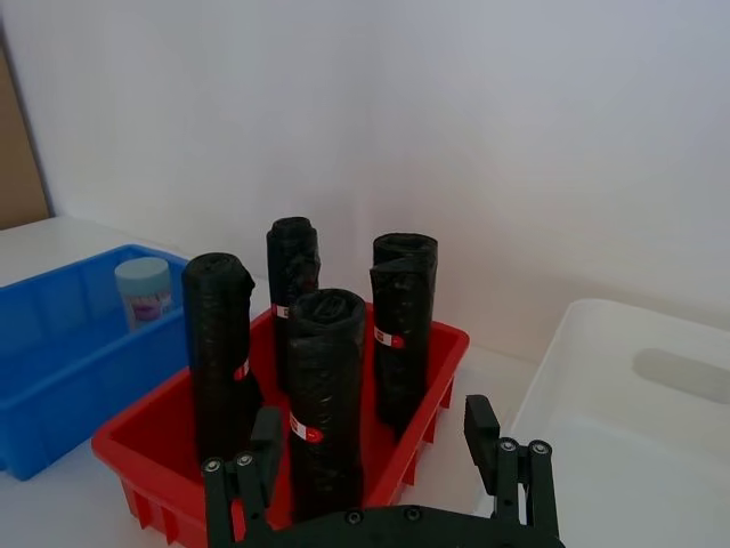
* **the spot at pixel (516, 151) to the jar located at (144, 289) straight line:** 15 inches
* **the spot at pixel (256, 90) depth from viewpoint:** 20 inches
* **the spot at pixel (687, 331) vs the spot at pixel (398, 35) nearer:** the spot at pixel (687, 331)
